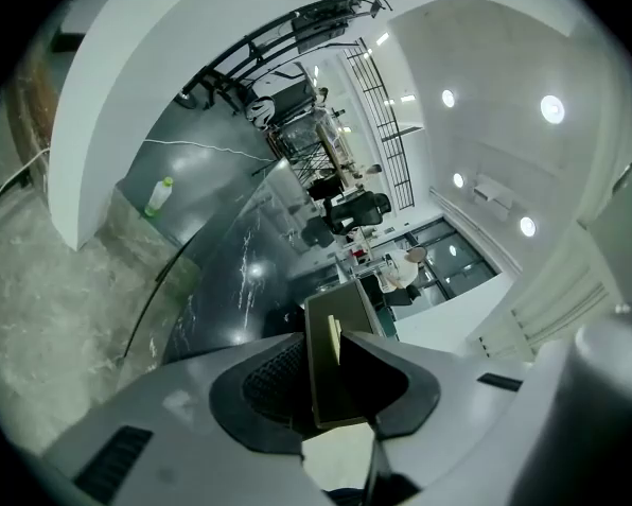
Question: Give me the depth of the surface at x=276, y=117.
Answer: I'd say 207cm.

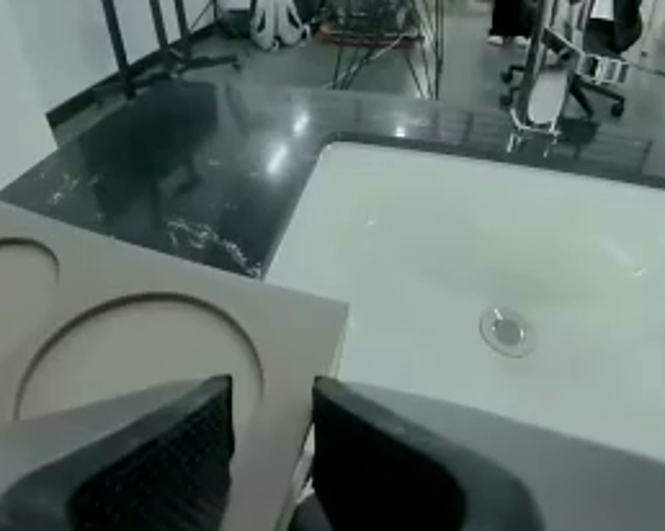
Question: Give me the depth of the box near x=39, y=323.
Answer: I'd say 12cm.

